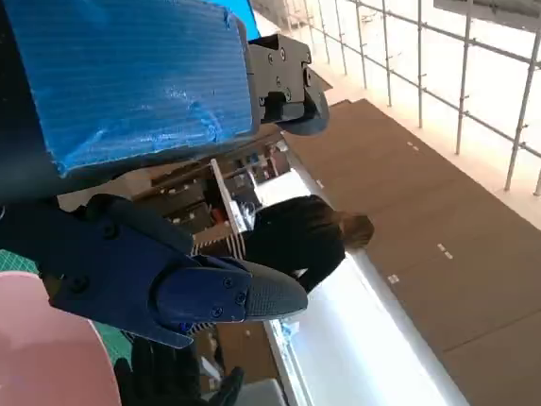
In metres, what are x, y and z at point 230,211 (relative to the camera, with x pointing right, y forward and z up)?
(-0.298, 2.776, -0.061)

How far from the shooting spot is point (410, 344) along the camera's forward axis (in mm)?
1986

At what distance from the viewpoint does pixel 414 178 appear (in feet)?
8.83

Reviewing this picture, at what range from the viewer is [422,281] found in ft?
6.85

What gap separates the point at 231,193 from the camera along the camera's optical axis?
3141 millimetres

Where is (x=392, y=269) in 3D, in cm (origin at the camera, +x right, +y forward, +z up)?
(72.1, 220.2, -39.5)

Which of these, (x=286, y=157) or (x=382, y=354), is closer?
(x=382, y=354)

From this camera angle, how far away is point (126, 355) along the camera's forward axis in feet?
1.96

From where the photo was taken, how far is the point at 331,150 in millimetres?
3149

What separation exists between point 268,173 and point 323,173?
55.4 cm

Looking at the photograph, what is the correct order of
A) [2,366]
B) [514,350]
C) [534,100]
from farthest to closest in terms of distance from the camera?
[534,100]
[514,350]
[2,366]

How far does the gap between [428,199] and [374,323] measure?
3.032ft

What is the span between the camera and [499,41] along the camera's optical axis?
272.9cm

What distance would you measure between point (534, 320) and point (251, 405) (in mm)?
1410

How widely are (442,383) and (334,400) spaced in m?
0.54

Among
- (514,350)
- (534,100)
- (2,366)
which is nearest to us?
(2,366)

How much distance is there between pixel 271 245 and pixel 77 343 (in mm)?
1155

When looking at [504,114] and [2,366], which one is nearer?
[2,366]

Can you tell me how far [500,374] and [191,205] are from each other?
7.552ft

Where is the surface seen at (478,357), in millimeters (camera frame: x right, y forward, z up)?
(977, 1737, -727)

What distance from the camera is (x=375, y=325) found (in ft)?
7.10

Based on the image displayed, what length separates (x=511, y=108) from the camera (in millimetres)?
2803

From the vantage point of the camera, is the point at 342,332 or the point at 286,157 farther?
the point at 286,157
